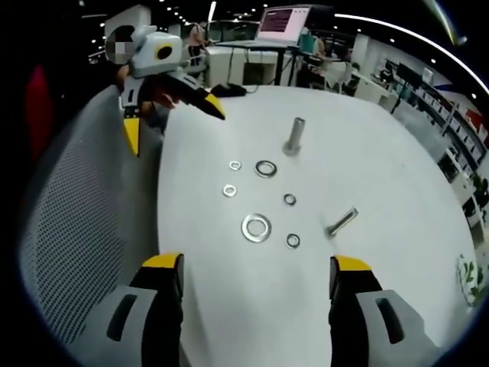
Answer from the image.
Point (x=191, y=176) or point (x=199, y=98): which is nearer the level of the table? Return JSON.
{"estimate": "point (x=191, y=176)"}

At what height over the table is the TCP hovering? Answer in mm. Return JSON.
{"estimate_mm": 45}

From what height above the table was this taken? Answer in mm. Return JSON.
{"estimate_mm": 181}

